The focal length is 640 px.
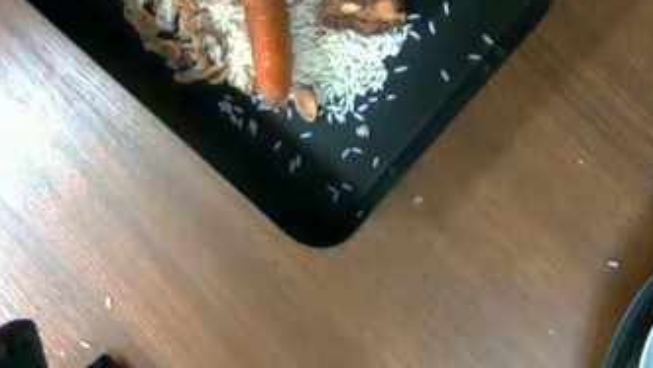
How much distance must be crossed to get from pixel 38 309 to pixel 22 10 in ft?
0.661

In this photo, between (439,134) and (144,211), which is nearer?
(439,134)

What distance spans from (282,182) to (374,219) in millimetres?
57

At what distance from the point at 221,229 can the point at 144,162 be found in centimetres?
6.3

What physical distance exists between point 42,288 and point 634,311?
0.371 metres

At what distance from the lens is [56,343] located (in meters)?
0.458

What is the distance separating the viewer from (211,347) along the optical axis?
1.379 feet

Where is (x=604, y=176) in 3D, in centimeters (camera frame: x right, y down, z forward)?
(14.3, -0.4, 32.1)

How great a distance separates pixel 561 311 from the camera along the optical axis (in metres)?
0.346

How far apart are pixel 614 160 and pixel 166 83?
24.9 centimetres

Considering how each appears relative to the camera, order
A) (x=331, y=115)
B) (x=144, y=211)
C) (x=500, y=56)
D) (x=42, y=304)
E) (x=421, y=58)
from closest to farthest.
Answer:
(x=500, y=56), (x=421, y=58), (x=331, y=115), (x=144, y=211), (x=42, y=304)

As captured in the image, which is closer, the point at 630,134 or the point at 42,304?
the point at 630,134

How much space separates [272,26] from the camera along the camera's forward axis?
0.328 meters

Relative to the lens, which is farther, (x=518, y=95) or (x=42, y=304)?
(x=42, y=304)

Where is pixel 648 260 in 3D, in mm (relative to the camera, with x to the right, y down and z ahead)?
(167, 40, 325)

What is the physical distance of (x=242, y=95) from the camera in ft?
1.196

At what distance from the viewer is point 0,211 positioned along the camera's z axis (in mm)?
444

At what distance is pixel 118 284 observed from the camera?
0.430 metres

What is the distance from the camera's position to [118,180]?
0.410 metres

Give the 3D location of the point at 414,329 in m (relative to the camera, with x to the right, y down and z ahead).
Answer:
(0.051, 0.083, 0.375)

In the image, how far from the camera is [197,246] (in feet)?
1.328

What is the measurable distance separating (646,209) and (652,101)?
0.183 ft

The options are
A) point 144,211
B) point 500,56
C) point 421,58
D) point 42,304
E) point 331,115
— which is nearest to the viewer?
point 500,56
